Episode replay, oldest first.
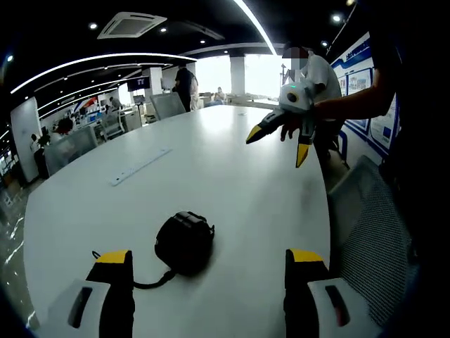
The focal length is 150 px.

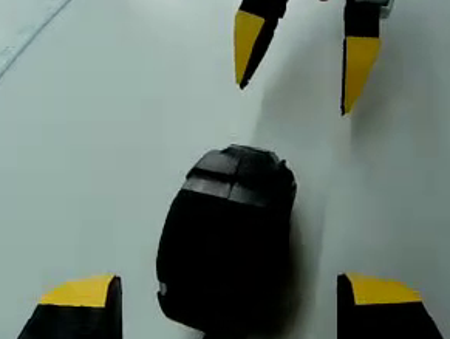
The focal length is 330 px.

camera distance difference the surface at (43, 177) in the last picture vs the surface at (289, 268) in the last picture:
54 mm
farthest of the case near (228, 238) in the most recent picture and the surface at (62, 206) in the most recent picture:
The surface at (62, 206) in the most recent picture
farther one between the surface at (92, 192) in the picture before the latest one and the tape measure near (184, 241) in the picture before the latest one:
The surface at (92, 192) in the picture before the latest one
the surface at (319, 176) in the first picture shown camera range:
400 mm
